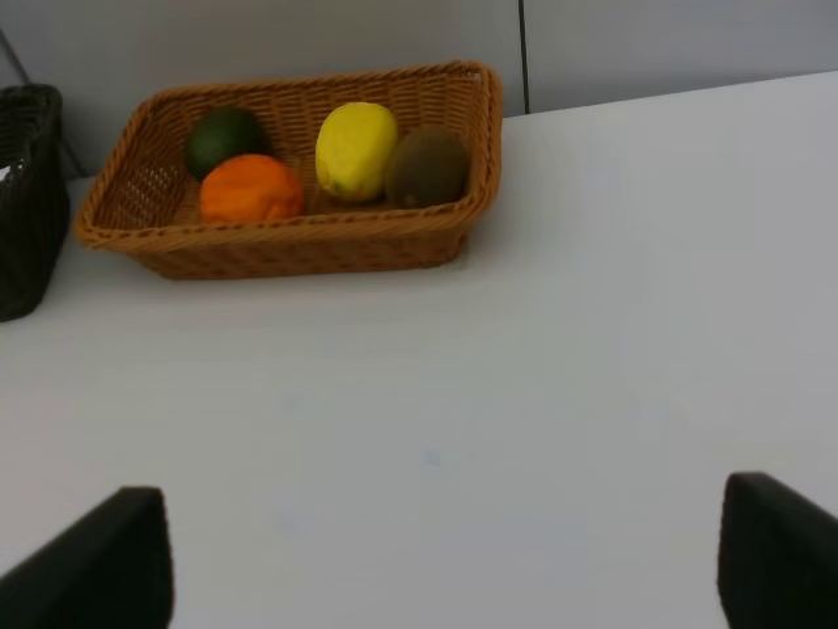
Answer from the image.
Give me a length estimate for the tan basket located at [301, 243]. Answer in centimetres. Digits only. 28.8
